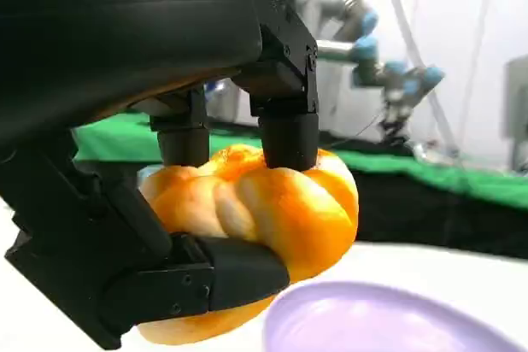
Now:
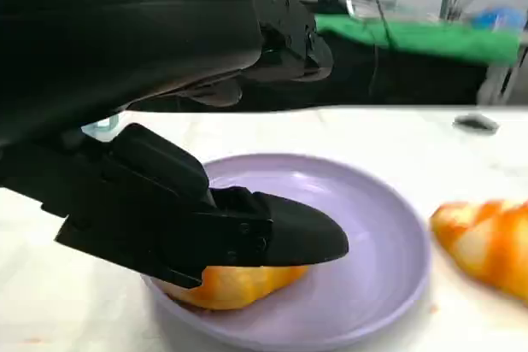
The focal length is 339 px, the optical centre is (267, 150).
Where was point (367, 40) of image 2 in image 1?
[440, 185]
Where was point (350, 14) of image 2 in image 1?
[418, 158]
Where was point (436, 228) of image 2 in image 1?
out of view
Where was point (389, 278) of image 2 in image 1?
out of view
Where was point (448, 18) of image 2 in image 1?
[520, 173]
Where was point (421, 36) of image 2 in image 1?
[497, 187]
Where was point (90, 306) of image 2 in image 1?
out of view
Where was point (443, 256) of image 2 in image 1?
out of view
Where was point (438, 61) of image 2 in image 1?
[518, 214]
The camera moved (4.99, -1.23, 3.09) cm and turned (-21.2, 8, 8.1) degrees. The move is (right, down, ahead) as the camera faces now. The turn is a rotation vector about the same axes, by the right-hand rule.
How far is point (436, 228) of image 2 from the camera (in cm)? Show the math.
Match in image 1: out of view, so can't triangulate
Depth ≈ 25.2 cm
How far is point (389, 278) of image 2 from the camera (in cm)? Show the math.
Match in image 1: out of view, so can't triangulate
Depth ≈ 21.6 cm
